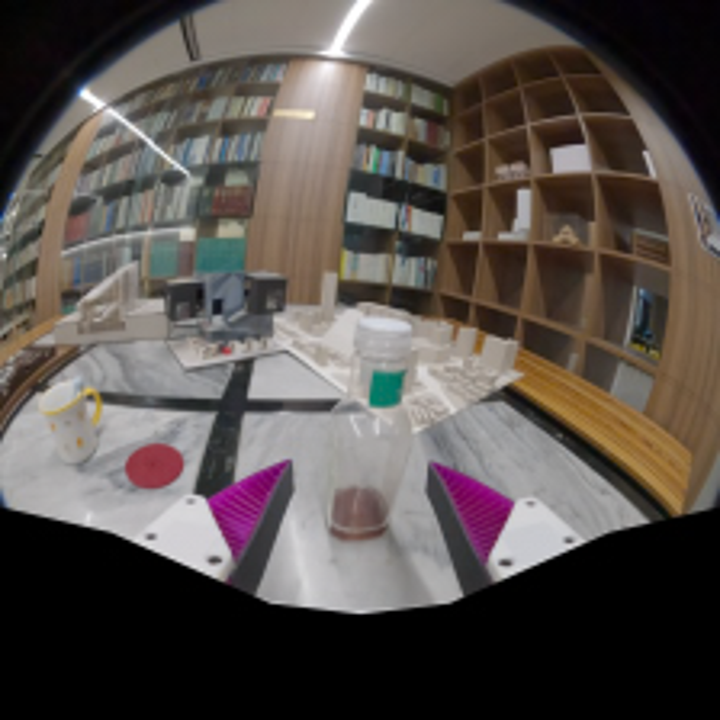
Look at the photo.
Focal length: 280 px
Operator: Based on this photo, what's the distance between the marble table located at (548, 451) and the red disc located at (155, 467), in meters? No need to be exact.
Robot: about 0.6 meters
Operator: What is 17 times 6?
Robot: 17 times 6 is 102.
Operator: Estimate the camera's range to the red disc located at (155, 467). [meters] No need to be exact.
Robot: about 0.3 meters
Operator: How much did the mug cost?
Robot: Can't tell from the photo.
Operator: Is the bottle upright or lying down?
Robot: The bottle is standing upright.
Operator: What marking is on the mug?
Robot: The mug has small yellow-orange spots on a pale background.
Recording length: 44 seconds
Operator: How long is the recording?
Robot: 44 seconds
